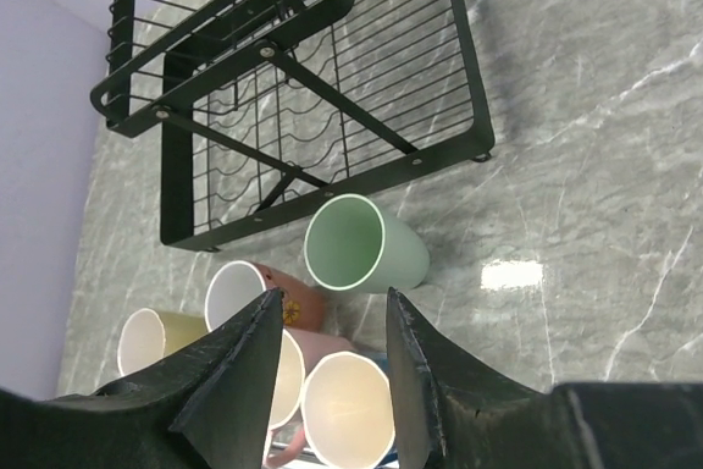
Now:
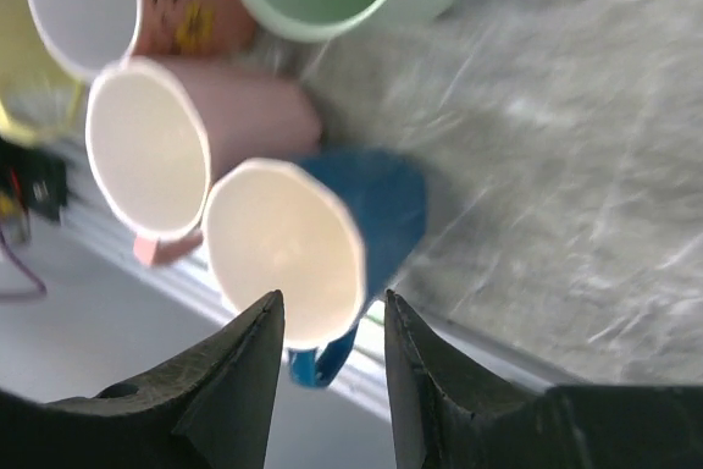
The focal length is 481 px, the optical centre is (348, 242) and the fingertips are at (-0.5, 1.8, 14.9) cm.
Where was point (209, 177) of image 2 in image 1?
[304, 377]
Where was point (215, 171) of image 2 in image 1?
[307, 372]
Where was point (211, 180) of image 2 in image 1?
[305, 376]
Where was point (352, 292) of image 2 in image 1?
[390, 419]
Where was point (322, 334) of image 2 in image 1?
[378, 457]
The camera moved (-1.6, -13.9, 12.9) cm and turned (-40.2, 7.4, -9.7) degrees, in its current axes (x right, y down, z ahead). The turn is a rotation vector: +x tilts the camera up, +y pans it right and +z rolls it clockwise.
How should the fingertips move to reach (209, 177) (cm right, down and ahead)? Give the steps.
In image 1: (304, 377)
Lens distortion: small
Corrected for the turn = (304, 377) rotated by (40.2, -7.4, 9.7) degrees = (240, 6)
Disparity in y = 6 - 177 = -171 px
Pixels from centre = 6 - 242 = -236 px
Depth = (focal length · move down - pixels from centre · move ahead) / disparity = (481 · (-13.9) - (-236) · 12.9) / (-171) = (-6685.9 - (-3044.4)) / (-171) = -3641.5 / (-171) = 21.3 cm
Right of the camera = (x - centre x) · depth / focal length = (209 - 348) · 21.3 / 481 = -6.2 cm
Down from the camera = (y - centre y) · depth / focal length = (177 - 242) · 21.3 / 481 = -2.9 cm
Offset = (right, down, depth) - fingertips = (-6.2, -2.9, 21.3) - (-0.5, 1.8, 14.9) = (-5.7, -4.7, 6.4) cm
Between the fingers? no
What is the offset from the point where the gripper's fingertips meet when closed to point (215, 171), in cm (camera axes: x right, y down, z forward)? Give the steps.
In image 1: (307, 372)
Lens distortion: small
Corrected for the turn = (307, 372) rotated by (40.2, -7.4, 9.7) degrees = (244, 1)
Disparity in y = 1 - 171 = -170 px
Pixels from centre = 1 - 242 = -241 px
Depth = (focal length · move down - pixels from centre · move ahead) / disparity = (481 · (-13.9) - (-241) · 12.9) / (-170) = (-6685.9 - (-3108.9)) / (-170) = -3577 / (-170) = 21.0 cm
Right of the camera = (x - centre x) · depth / focal length = (215 - 348) · 21.0 / 481 = -5.8 cm
Down from the camera = (y - centre y) · depth / focal length = (171 - 242) · 21.0 / 481 = -3.1 cm
Offset = (right, down, depth) - fingertips = (-5.8, -3.1, 21.0) - (-0.5, 1.8, 14.9) = (-5.3, -4.9, 6.1) cm
Between the fingers? no
